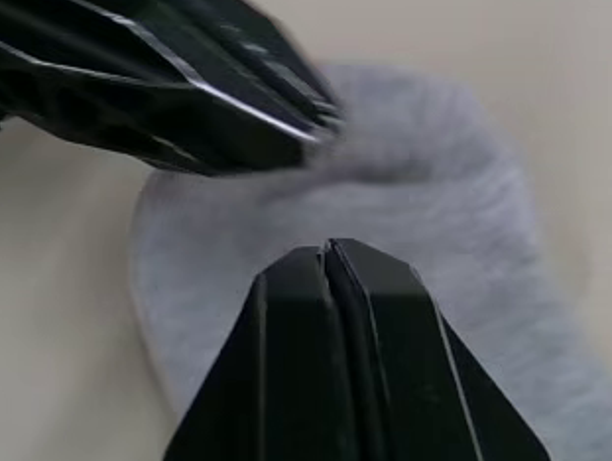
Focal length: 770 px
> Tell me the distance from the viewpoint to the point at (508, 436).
It's roughly 6.6 cm from the lens.
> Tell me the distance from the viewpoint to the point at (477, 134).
It's roughly 16.8 cm from the lens.
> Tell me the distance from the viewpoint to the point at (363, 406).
It's roughly 6.6 cm from the lens.
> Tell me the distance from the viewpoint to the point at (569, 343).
It's roughly 14.0 cm from the lens.
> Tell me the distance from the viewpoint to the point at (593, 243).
It's roughly 16.2 cm from the lens.
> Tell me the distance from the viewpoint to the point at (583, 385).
It's roughly 13.3 cm from the lens.
